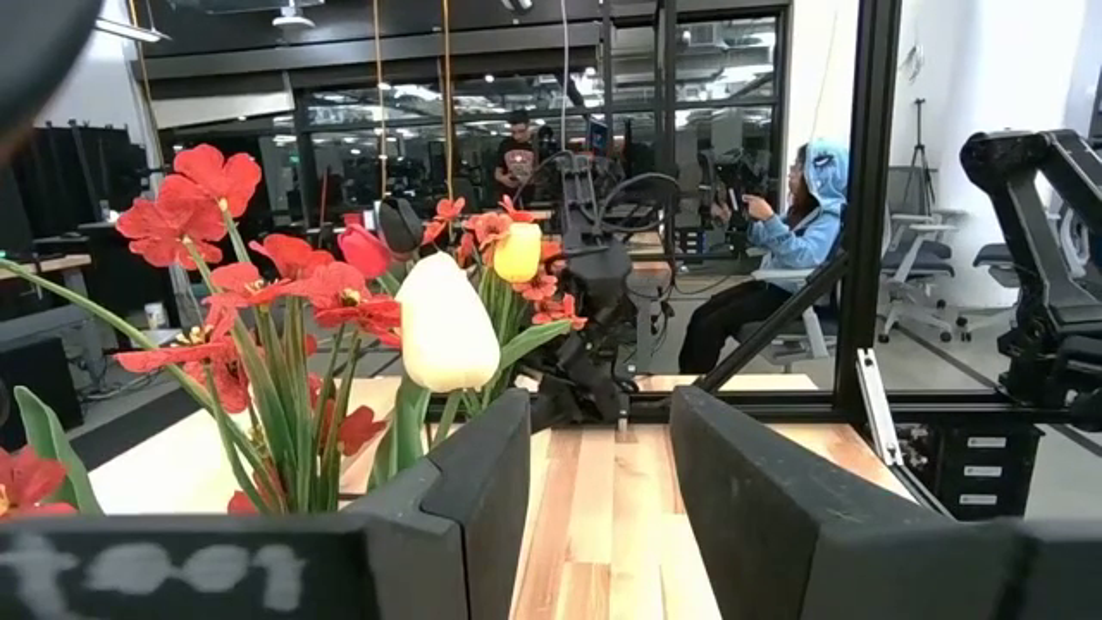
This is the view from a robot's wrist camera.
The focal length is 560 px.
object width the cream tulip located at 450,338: 3 cm
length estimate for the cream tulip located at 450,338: 5 cm
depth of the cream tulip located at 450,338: 20 cm
